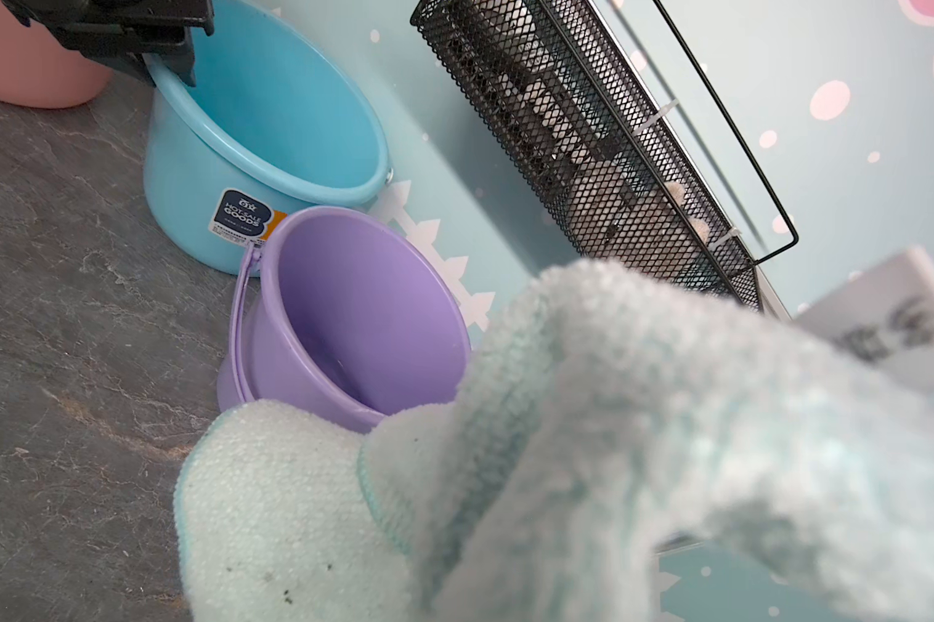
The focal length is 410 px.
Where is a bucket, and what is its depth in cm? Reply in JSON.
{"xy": [219, 194], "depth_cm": 38.0}
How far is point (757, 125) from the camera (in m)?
0.43
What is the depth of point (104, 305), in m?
0.38
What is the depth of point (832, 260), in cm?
46.3
